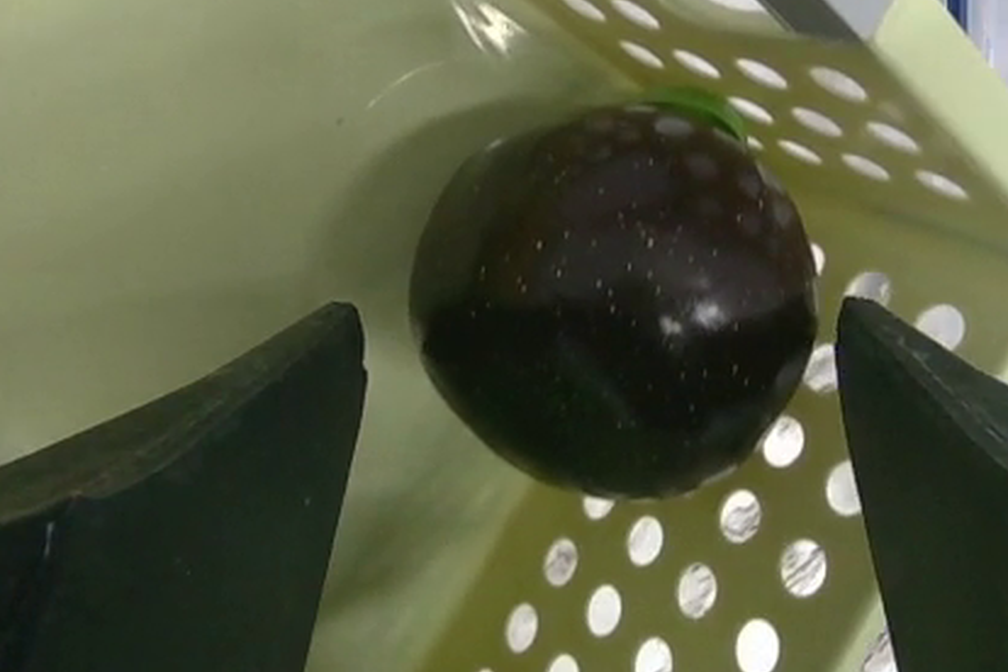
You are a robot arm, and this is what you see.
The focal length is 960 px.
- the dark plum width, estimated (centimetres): 6
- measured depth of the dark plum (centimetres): 13
